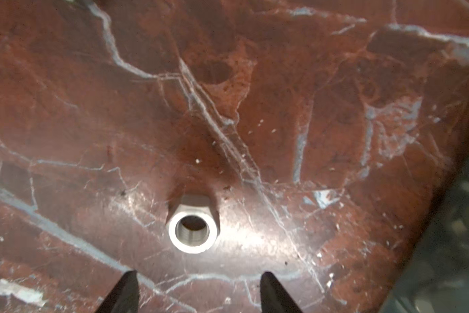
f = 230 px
Work out how far the silver nut @ (193, 232) is from the camera's viewpoint. Roughly is fine. Don't use digits. Twelve centimetres.
